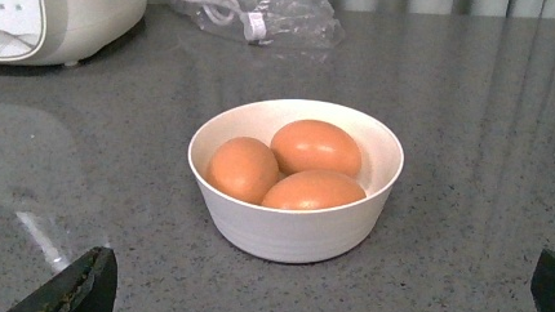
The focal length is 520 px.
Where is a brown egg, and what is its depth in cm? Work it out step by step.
Location: (318, 188)
Endpoints: (270, 190), (363, 190)
Size in pixels = 363 − 270 = 93 px
True size ≈ 4.8 cm
Distance = focal length × true size / size in pixels = 520 × 4.8 / 93 = 26.8 cm
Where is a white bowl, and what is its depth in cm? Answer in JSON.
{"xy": [289, 236], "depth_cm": 25.0}
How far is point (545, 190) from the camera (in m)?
0.334
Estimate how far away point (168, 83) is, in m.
0.475
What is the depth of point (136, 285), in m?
0.260
